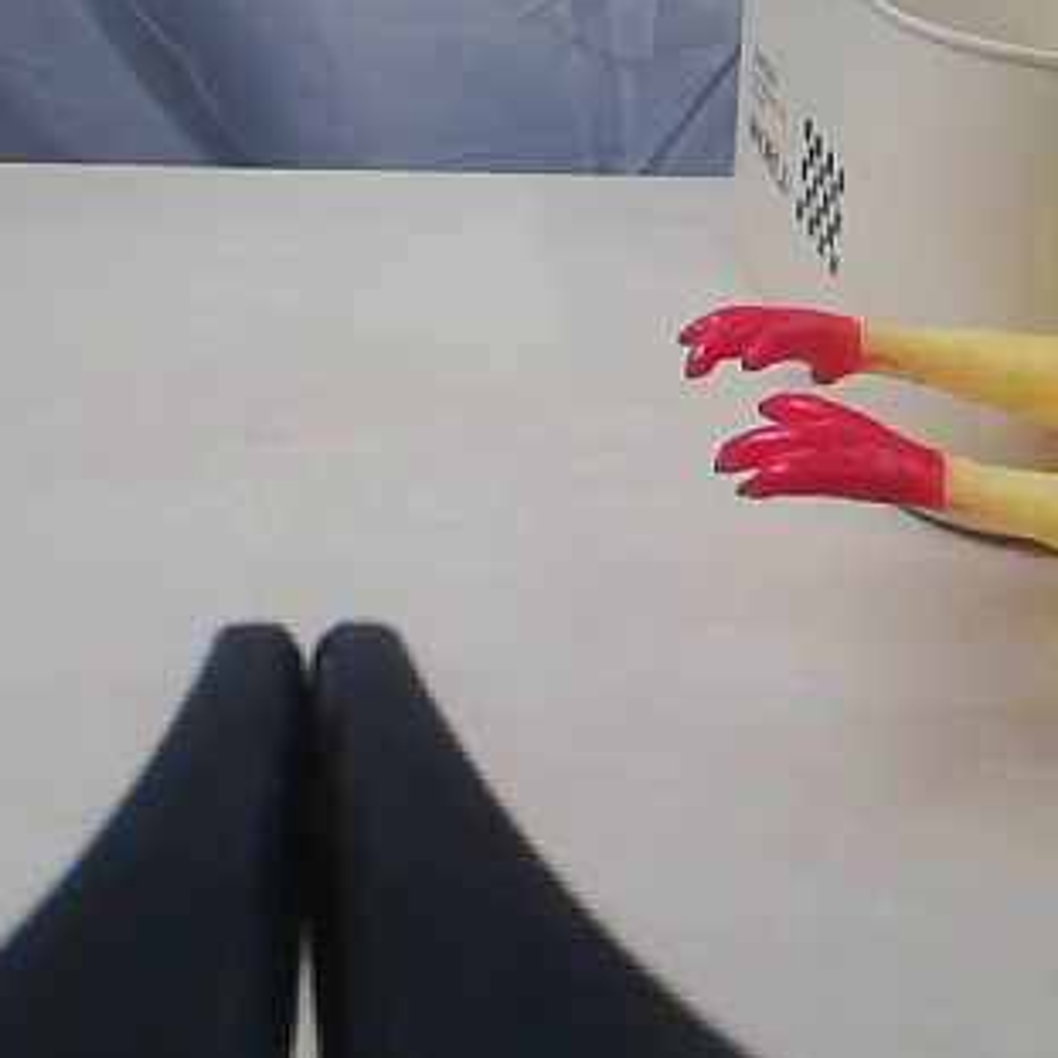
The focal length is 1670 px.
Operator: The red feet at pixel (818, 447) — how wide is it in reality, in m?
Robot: Roughly 0.020 meters.
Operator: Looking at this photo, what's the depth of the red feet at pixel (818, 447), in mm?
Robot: Roughly 354 millimeters.
